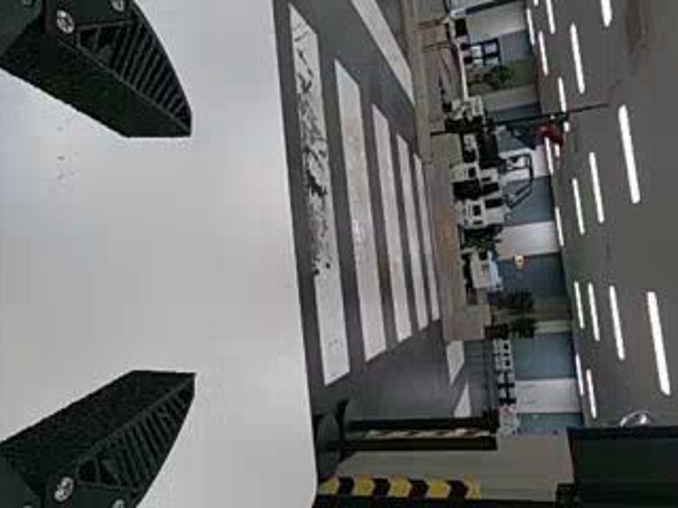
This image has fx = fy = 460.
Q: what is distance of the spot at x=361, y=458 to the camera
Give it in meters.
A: around 2.82m
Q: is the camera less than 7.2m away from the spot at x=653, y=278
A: yes
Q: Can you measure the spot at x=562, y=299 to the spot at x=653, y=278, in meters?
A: around 8.50m
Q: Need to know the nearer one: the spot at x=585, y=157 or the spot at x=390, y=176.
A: the spot at x=390, y=176
